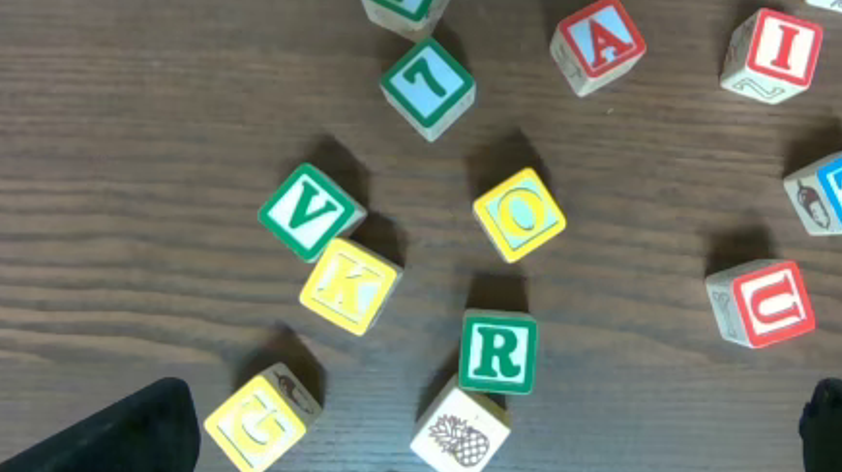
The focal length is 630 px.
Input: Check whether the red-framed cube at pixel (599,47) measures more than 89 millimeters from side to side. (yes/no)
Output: no
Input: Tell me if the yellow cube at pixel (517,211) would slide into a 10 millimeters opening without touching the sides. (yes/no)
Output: no
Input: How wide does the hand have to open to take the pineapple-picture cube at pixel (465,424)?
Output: Something like 32 millimeters.
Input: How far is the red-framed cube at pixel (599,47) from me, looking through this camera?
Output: Somewhere near 268 millimeters.
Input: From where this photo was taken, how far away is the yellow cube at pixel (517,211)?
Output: It's roughly 259 millimeters from the lens.
